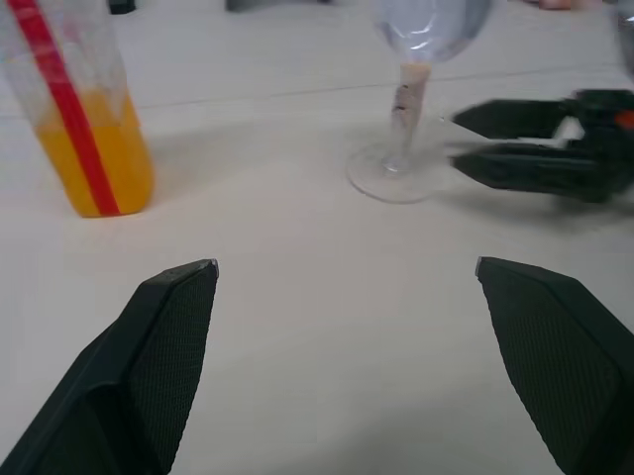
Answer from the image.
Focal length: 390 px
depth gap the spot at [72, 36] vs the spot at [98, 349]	12 cm
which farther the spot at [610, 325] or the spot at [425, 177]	The spot at [425, 177]
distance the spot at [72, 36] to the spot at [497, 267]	20 cm
